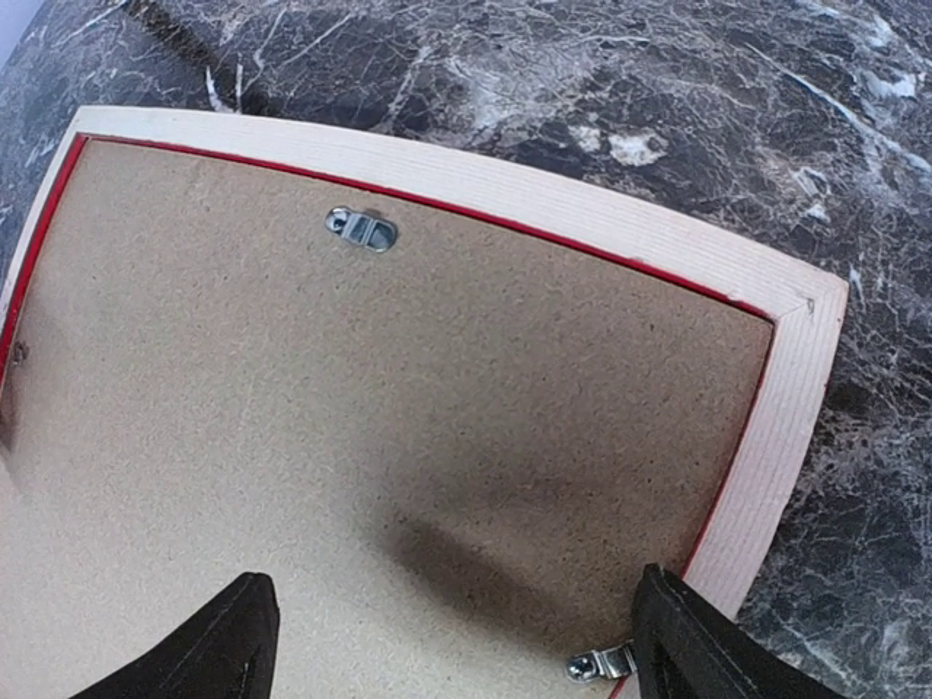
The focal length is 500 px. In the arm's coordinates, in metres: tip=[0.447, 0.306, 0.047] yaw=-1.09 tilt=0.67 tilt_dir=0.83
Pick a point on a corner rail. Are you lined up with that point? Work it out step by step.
Corner rail: pixel (785, 392)
Spot straight below the gripper: (482, 572)
Offset right in the picture ≈ 0.079 m
Offset up in the picture ≈ 0.042 m
Picture right, in the arm's axes = (cos(yaw), sin(yaw)) = (cos(-1.09), sin(-1.09)) = (0.462, -0.887)
Picture up, in the arm's axes = (-sin(yaw), cos(yaw)) = (0.887, 0.462)
Move = offset right * picture right + offset up * picture up = 0.079 * (0.462, -0.887) + 0.042 * (0.887, 0.462) = (0.074, -0.051) m
Target = tip + move = (0.447, 0.306) + (0.074, -0.051) = (0.521, 0.255) m
Distance to move = sqrt(0.074^2 + (-0.051)^2) = 0.090 m
Lined up (within 0.02 m)? 0.090 >= 0.02, so no
